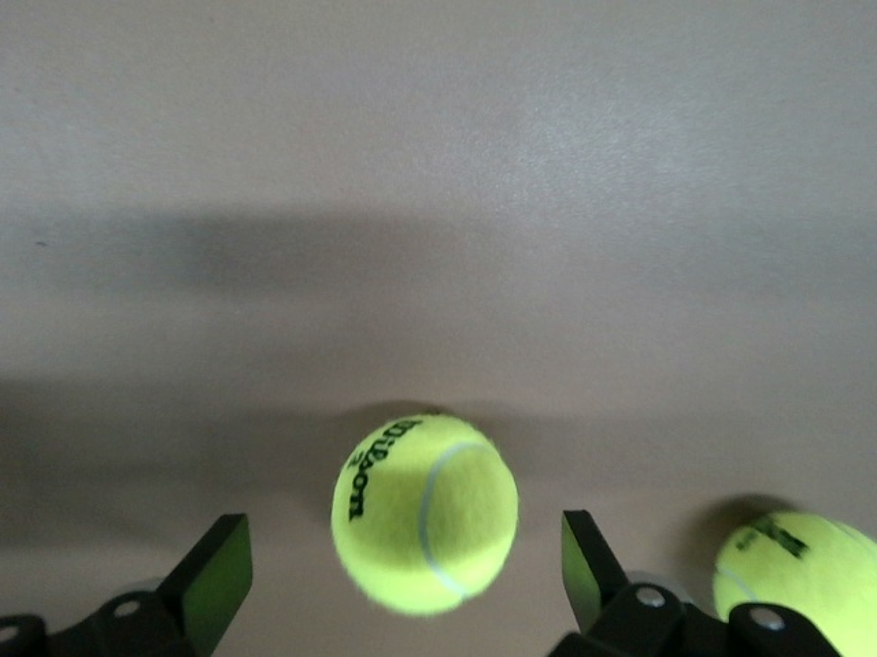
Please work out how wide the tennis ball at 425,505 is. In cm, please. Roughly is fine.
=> 6 centimetres.
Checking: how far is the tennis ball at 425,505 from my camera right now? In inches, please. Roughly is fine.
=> 6 inches.
